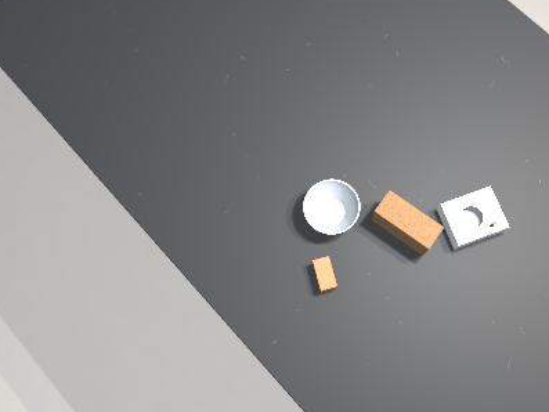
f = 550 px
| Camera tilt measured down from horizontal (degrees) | 74 |
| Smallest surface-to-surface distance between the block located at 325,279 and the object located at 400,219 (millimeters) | 105 |
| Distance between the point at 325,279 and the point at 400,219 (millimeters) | 165 |
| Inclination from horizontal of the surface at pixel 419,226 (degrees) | 0 |
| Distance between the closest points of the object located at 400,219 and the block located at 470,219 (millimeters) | 18 |
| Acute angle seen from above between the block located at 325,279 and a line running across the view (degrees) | 76 |
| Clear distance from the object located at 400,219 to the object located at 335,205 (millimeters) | 24 |
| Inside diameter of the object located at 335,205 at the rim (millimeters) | 95 |
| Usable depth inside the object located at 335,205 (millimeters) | 40 |
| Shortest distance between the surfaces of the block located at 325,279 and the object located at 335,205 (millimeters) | 39 |
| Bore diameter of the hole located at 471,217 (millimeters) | 40 |
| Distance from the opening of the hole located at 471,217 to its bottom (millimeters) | 28 |
